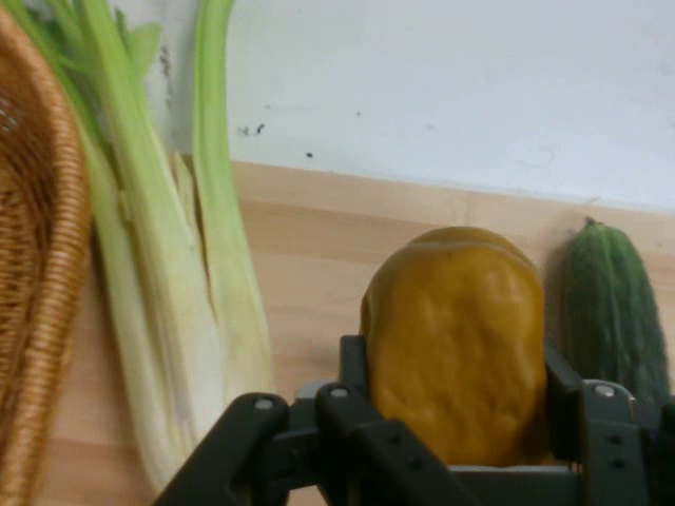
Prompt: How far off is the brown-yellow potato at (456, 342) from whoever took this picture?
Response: 5.8 inches

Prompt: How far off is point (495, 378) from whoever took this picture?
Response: 5.7 inches

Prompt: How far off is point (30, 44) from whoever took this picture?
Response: 9.4 inches

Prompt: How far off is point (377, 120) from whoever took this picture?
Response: 12.9 inches

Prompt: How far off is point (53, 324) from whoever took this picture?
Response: 8.3 inches

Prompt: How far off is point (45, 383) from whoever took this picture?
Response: 8.2 inches

